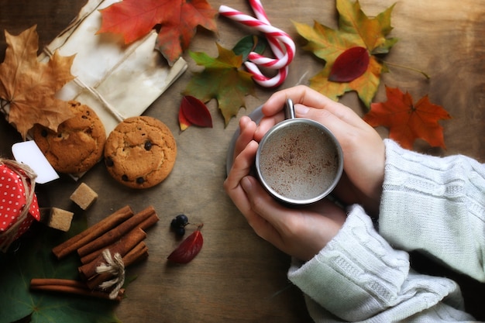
Operator: I want to know how far the metal mug at pixel x=299, y=159 is from the camera. A rough figure will do. Don't use digits.
Robot: Fifty-eight centimetres.
Operator: I want to know how far the cinnamon stick at pixel x=70, y=287 is from the camera. A rough figure will do. Don't use digits.
Robot: Sixty-five centimetres.
Operator: I want to know how far the round cookie at pixel x=73, y=141 is from the camera. A rough figure will do. Don't use digits.
Robot: Sixty-six centimetres.
Operator: I want to know how far the paper tag at pixel x=34, y=160 is from the camera. A rough figure will do. Don't use digits.
Robot: Sixty-five centimetres.
Operator: I want to know how far the surface at x=138, y=13 is from the camera. A rough figure will do. Don't use digits.
Robot: Sixty-seven centimetres.
Operator: I want to know how far the surface at x=417, y=142 is from the camera. A rough figure will do. Don't use digits.
Robot: Sixty-nine centimetres.
Operator: For this image, determine the depth of the surface at x=7, y=66. A rough figure will do. Don't use digits.
Robot: Sixty-six centimetres.
